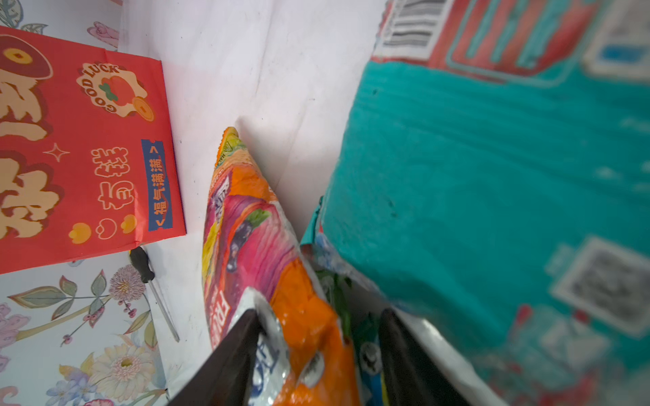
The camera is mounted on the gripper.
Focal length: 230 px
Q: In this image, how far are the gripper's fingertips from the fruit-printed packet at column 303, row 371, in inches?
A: 0.7
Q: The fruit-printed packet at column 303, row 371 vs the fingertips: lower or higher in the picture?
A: lower
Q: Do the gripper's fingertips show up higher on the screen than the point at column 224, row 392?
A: yes
